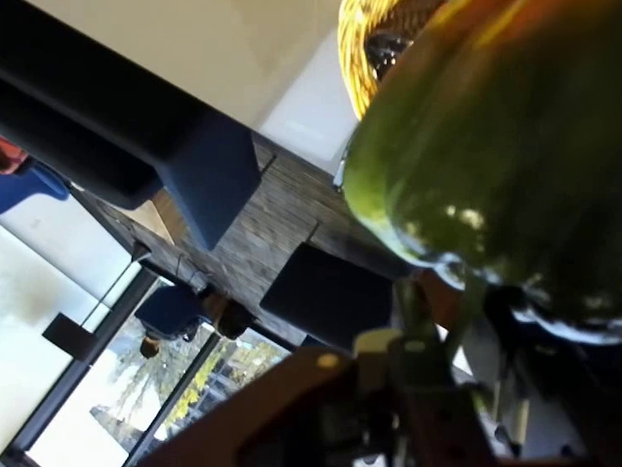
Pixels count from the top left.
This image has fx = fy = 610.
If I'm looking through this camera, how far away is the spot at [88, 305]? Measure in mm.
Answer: I'd say 5943 mm.
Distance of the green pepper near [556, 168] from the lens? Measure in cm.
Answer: Maybe 11.6 cm.
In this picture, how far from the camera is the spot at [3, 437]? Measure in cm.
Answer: Estimated at 555.3 cm.
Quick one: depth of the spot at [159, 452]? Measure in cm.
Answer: Somewhere near 9.4 cm.
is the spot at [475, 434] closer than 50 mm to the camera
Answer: no
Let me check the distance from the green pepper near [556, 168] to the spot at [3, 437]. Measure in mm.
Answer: I get 6380 mm.
